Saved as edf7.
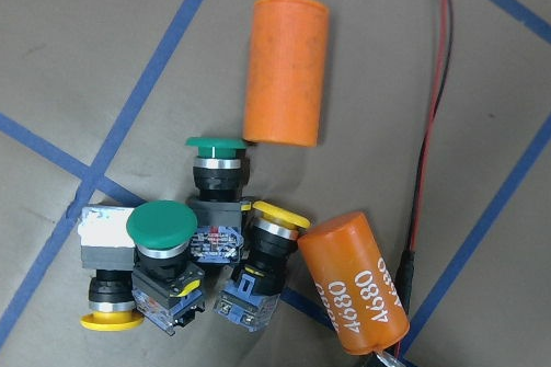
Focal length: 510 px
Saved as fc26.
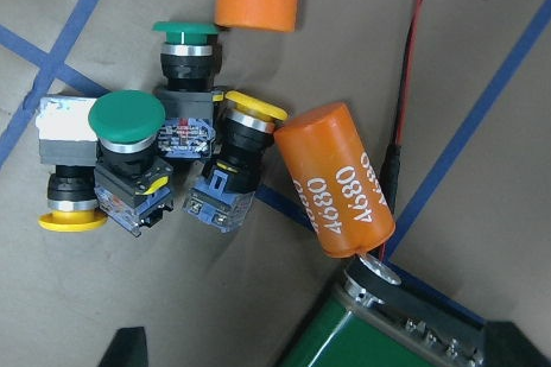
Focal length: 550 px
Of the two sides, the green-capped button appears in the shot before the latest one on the left.
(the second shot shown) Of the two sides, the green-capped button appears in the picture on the left.
